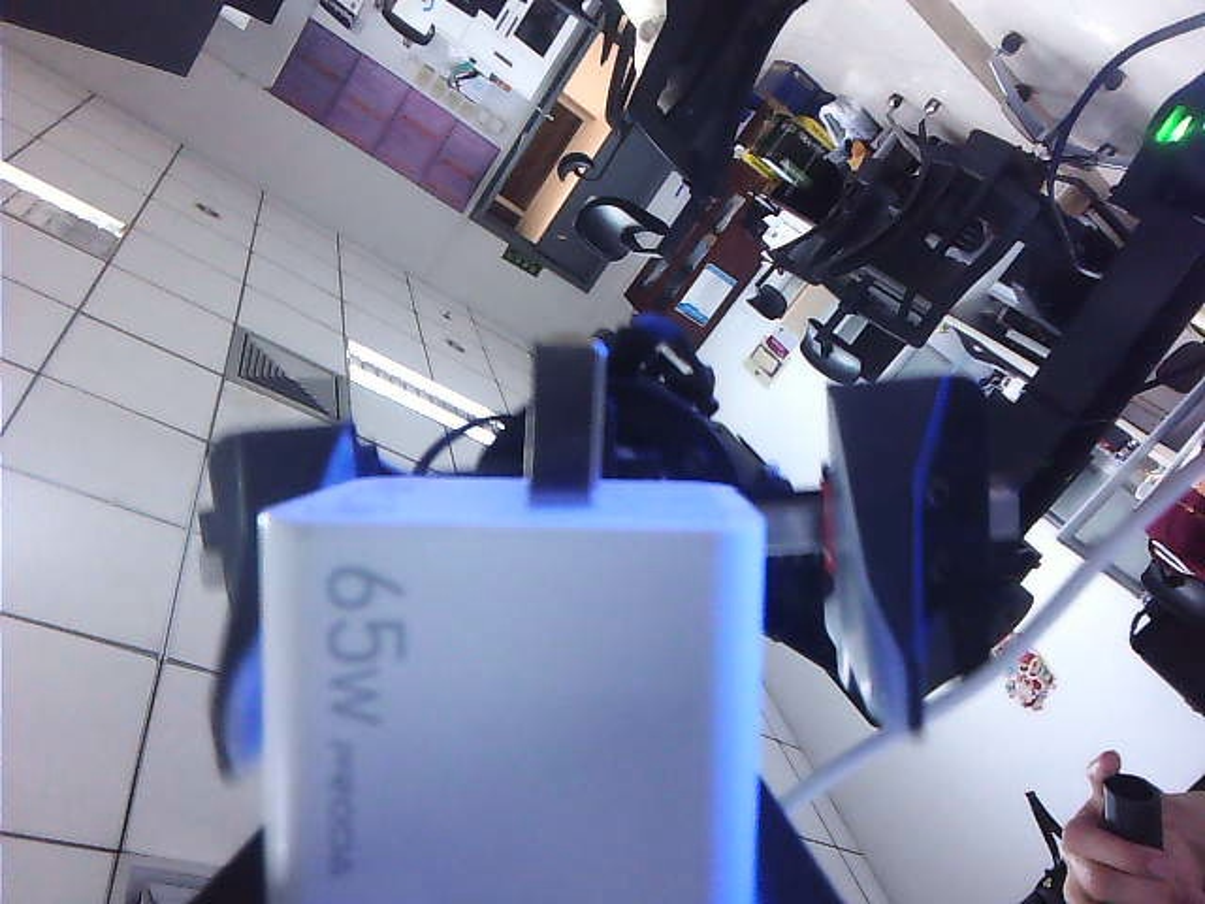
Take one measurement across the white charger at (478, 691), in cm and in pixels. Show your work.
Physical size ≈ 4.1 cm
Edges: (266, 691), (757, 691)
Size in the image = 757 - 266 = 491 px
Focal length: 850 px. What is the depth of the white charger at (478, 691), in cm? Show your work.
Distance = focal length × physical size / size in the image = 850 × 4.1 / 491 = 7.1 cm
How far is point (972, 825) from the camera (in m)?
3.71
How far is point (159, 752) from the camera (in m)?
2.12
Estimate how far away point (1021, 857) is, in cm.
353.3
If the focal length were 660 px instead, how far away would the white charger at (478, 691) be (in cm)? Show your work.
Distance = focal length × physical size / size in the image = 660 × 4.1 / 491 = 5.5 cm
